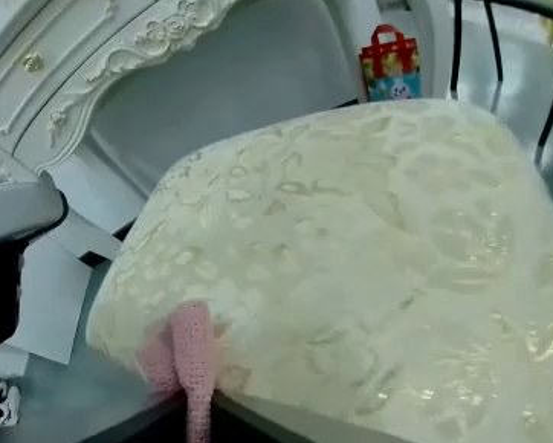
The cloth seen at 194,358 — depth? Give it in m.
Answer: 0.087 metres
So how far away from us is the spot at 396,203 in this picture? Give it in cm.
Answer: 11.9 centimetres
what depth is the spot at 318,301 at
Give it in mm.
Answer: 97 millimetres
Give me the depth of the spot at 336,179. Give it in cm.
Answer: 14.2 centimetres
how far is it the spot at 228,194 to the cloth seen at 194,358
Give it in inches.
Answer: 4.5 inches
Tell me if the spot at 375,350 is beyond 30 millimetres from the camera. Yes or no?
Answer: yes
